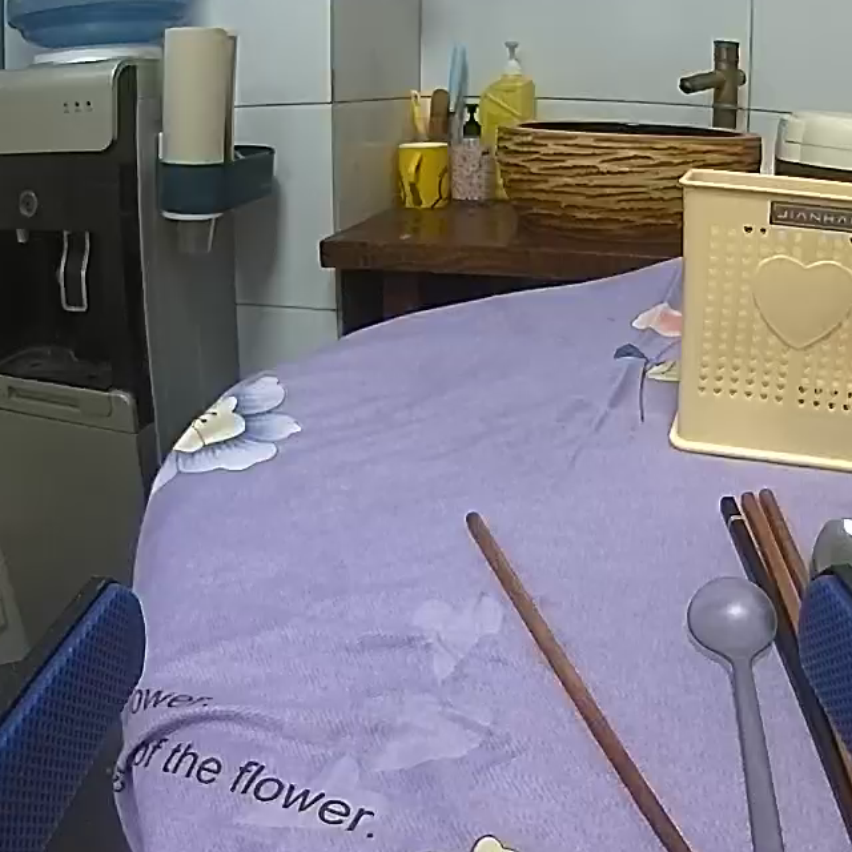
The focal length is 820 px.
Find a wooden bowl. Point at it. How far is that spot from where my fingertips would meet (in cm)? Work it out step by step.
Where the fingertips would meet: pixel (469, 557), depth ≈ 13.1 cm
Wooden bowl: pixel (583, 175), depth ≈ 101.0 cm
Forward = object depth - fingertip depth = 101.0 - 13.1 = 87.9 cm
Right of the fingertips ≈ 14.2 cm
Down from the fingertips ≈ -24.8 cm
Total distance = √(forward² + right² + down²) = √(87.9² + 14.2² + (-24.8)²) = 92.4 cm
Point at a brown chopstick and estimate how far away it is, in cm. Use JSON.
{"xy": [561, 662], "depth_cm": 28.4}
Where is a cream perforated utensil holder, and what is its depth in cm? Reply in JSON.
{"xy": [804, 277], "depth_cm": 40.2}
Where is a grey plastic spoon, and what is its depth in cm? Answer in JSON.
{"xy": [731, 619], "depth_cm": 29.2}
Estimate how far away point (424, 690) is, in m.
0.27
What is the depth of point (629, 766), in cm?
23.3
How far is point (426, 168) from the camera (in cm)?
129.7
